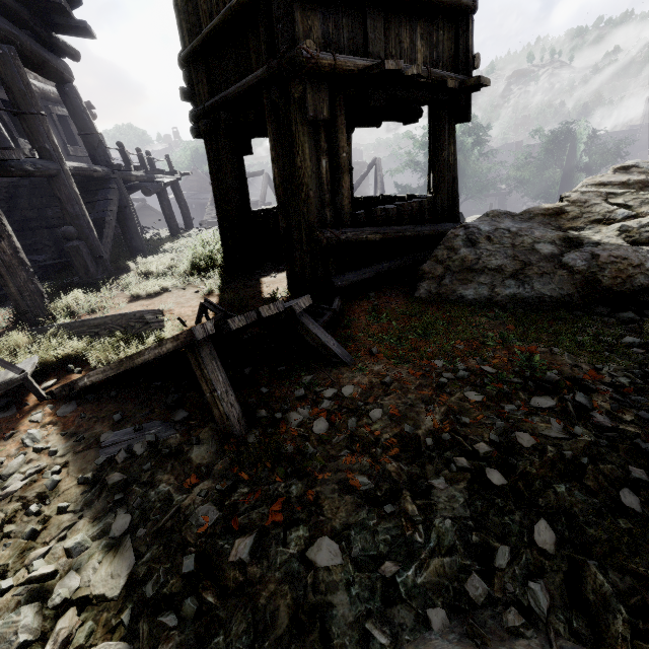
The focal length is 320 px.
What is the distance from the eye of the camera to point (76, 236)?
21.4 ft

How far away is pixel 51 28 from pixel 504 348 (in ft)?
34.5

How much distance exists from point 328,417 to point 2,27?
333 inches

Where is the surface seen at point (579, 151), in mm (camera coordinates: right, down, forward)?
(21061, -14278, 26797)

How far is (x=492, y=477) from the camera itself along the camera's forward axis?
1.87 meters

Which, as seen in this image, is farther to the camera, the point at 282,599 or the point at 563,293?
the point at 563,293

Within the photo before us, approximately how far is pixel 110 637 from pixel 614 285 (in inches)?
201

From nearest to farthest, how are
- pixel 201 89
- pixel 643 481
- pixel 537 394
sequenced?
pixel 643 481
pixel 537 394
pixel 201 89

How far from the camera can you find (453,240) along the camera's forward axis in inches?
183

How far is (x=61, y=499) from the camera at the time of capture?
218 cm

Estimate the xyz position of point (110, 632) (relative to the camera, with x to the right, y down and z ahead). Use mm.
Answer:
(-1048, 1503, 1585)

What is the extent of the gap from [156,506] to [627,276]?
195 inches

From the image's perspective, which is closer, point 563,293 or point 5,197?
point 563,293

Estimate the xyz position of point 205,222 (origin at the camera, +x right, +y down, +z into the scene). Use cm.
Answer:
(-924, -791, 2517)

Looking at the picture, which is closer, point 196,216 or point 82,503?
point 82,503

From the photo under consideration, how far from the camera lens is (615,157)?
2883cm

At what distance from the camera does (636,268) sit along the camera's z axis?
3.57 meters

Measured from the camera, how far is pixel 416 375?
2.88m

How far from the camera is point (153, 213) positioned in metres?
30.0

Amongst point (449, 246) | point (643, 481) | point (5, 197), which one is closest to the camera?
point (643, 481)

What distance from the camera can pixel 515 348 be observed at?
9.88 feet

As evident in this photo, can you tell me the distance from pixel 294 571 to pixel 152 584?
2.49 feet

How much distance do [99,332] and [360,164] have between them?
46.5 m
